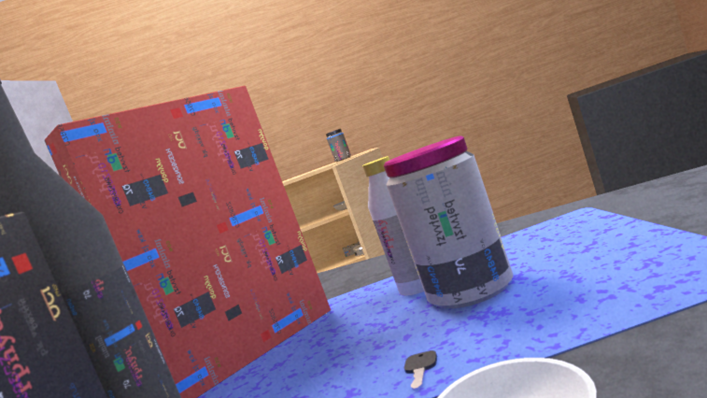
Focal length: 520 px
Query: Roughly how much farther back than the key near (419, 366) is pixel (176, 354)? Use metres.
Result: 0.100
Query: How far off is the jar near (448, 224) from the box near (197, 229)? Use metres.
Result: 0.246
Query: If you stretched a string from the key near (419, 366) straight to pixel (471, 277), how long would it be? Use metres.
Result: 0.110
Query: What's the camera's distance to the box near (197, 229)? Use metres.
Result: 0.513
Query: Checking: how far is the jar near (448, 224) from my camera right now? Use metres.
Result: 0.452
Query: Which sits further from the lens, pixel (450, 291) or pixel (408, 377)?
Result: pixel (450, 291)
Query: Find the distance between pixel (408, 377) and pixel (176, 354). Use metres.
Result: 0.230
